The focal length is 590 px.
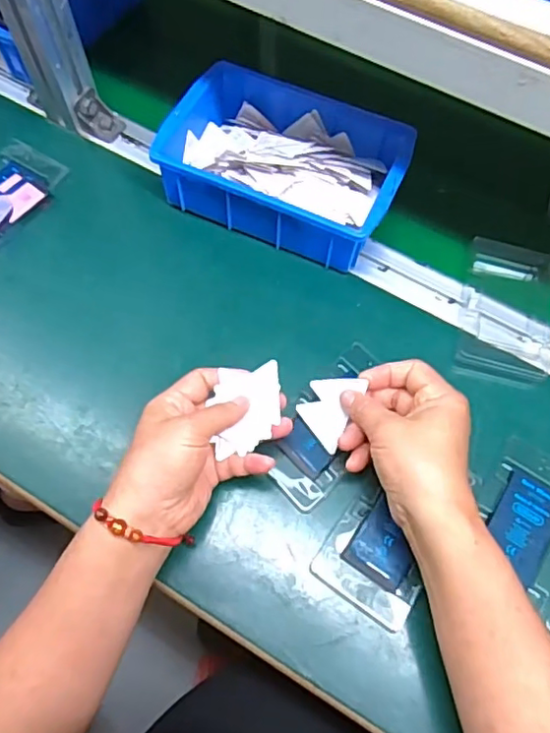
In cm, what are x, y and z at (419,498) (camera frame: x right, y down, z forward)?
(8.9, 8.1, 36.4)

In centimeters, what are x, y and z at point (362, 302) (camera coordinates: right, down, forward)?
(7.6, -5.5, 50.8)

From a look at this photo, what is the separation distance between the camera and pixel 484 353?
1.587 ft

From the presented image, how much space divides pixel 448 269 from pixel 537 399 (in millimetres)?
137

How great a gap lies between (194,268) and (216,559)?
0.25 metres

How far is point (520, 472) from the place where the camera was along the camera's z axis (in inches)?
17.62

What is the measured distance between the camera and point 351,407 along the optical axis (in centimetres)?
42.7

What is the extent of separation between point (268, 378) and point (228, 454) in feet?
0.20

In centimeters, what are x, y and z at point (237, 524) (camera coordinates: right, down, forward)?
(-2.8, 11.7, 43.8)

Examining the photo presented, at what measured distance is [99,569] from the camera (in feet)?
1.20

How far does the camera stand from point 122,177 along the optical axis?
1.863 ft

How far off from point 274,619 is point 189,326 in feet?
0.79

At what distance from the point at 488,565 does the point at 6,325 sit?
41.3 centimetres

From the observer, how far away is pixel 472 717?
1.133ft

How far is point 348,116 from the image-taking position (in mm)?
534

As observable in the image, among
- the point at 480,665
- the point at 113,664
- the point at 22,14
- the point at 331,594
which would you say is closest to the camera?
the point at 480,665

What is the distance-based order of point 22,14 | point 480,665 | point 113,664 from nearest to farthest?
point 480,665, point 113,664, point 22,14

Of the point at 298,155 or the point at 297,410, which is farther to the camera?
the point at 298,155

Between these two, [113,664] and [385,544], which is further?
[385,544]

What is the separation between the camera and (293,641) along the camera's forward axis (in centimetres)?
40.8

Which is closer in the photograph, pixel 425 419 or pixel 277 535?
pixel 425 419

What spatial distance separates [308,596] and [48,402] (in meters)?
0.25

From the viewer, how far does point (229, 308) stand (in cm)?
51.1
